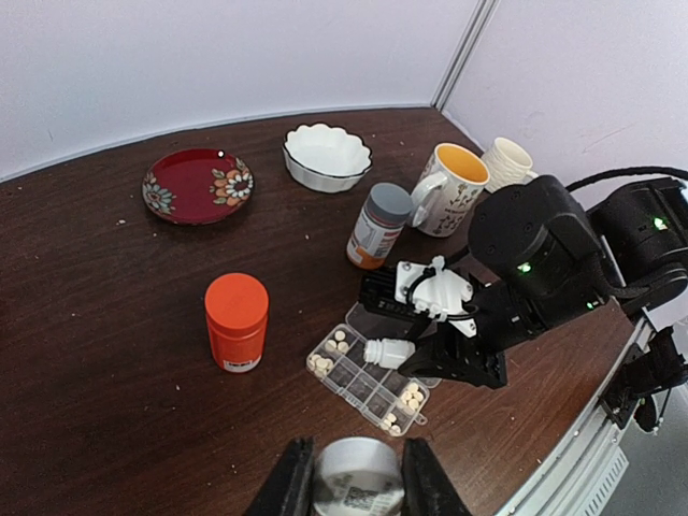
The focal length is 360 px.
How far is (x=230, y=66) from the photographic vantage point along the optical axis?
1.717 feet

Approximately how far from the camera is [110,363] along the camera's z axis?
1.001 feet

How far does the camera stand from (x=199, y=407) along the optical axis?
31.2cm

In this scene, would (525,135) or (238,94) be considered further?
(525,135)

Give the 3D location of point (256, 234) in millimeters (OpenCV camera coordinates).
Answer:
(-125, -44, 456)

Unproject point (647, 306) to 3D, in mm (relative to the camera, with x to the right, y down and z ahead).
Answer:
(208, 27, 197)

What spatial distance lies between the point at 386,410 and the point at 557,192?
0.273 metres

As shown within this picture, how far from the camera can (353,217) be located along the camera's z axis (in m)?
0.522

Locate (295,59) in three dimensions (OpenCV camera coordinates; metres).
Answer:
(-0.107, -0.382, 0.581)

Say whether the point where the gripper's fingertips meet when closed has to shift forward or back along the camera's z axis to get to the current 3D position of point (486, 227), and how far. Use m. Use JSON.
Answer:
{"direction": "forward", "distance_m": 0.124}

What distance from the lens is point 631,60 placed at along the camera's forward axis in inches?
18.72

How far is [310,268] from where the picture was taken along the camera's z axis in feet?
1.471

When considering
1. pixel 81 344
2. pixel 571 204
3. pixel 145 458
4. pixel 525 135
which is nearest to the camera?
pixel 571 204

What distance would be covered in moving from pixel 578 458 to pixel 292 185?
22.44 inches

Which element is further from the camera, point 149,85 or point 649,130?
point 649,130

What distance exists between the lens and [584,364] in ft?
1.574

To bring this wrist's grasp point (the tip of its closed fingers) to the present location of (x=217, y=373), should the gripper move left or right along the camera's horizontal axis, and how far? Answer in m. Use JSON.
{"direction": "left", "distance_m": 0.138}

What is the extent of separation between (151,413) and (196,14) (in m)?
0.537

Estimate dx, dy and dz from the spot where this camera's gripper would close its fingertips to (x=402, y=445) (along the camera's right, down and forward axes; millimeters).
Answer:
(50, 131, 251)

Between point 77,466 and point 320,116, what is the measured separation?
2.250 feet

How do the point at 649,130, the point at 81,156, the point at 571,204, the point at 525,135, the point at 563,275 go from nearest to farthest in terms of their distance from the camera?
the point at 571,204 → the point at 563,275 → the point at 81,156 → the point at 649,130 → the point at 525,135

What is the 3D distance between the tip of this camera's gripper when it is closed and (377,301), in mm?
181

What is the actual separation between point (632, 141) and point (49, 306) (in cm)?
97.2

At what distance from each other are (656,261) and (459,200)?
0.316 meters

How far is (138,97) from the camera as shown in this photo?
46.5cm

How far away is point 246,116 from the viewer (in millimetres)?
621
